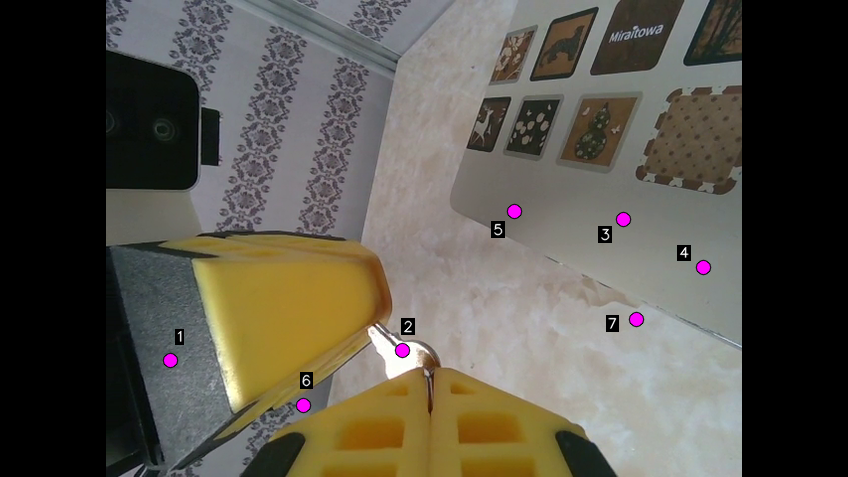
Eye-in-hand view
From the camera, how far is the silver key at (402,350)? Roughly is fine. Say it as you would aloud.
Ten centimetres.

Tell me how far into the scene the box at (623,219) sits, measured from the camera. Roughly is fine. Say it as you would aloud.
Seventeen centimetres.

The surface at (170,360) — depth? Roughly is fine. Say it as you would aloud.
Ten centimetres.

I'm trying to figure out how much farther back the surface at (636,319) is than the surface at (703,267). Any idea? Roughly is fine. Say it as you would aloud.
Ten centimetres.

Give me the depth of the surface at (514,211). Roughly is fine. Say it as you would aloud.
Twenty-three centimetres.

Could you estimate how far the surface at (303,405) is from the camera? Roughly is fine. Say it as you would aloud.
Seventy-two centimetres.

